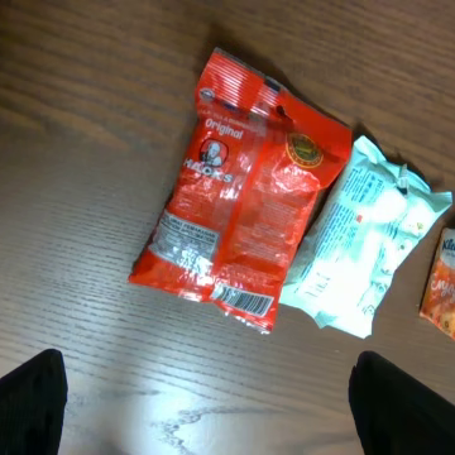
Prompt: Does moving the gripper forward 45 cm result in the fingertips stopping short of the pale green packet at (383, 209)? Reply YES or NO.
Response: NO

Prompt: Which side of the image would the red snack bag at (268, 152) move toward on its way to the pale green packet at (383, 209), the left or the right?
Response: right

